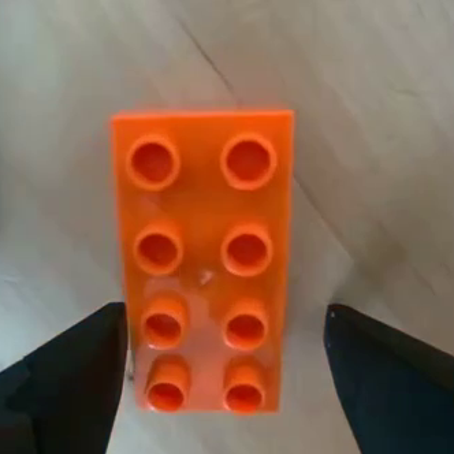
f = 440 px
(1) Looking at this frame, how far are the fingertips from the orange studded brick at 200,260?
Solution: About 1.1 inches from the orange studded brick at 200,260.
